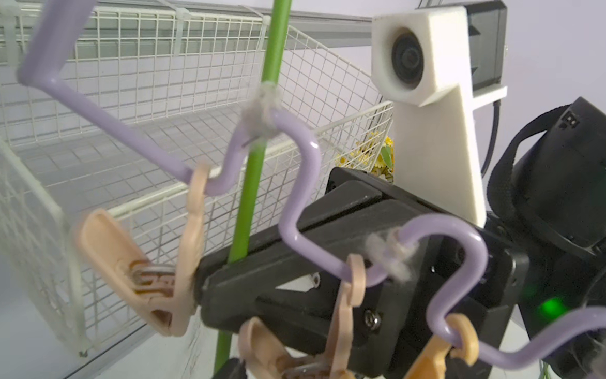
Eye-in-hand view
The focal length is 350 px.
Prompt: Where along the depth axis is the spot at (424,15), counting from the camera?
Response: 11.1 cm

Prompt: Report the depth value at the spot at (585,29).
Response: 52.0 cm

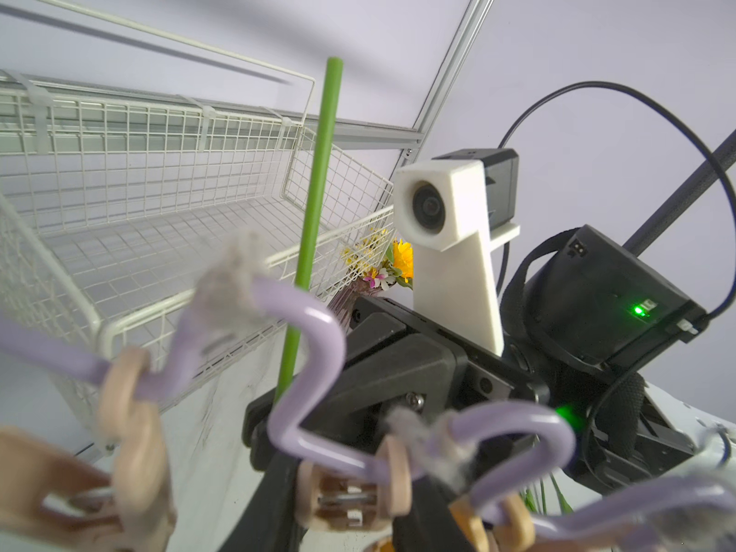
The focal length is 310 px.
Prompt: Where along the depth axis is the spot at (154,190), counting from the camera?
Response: 25.8 cm

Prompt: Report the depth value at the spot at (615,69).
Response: 54.1 cm

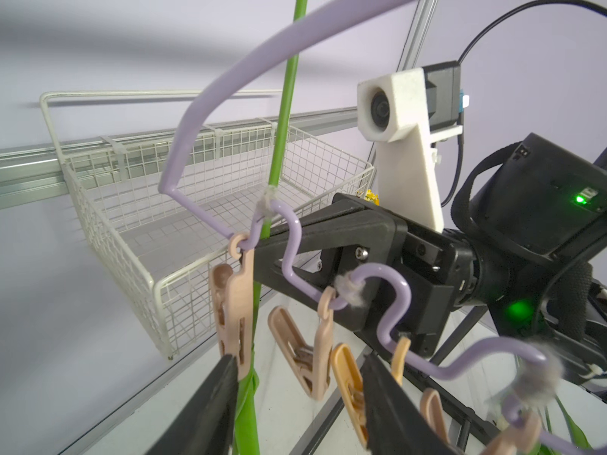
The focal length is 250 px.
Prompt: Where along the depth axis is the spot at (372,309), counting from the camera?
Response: 14.7 cm

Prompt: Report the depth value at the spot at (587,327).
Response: 17.0 cm

